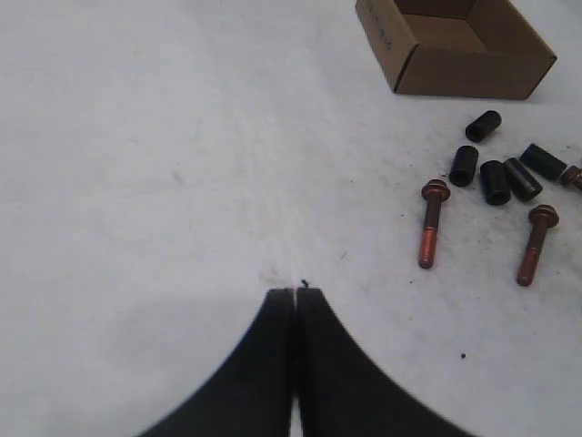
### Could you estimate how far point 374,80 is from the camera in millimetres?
433

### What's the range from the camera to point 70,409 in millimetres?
209

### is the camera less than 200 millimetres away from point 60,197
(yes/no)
no

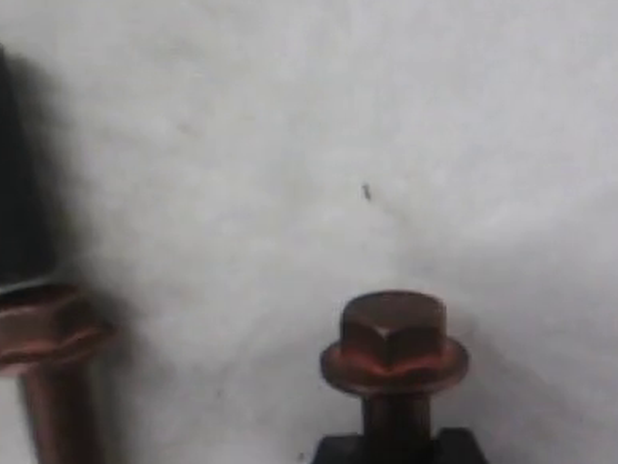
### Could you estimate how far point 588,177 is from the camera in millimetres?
120

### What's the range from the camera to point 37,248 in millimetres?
118

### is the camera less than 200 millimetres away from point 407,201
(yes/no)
yes

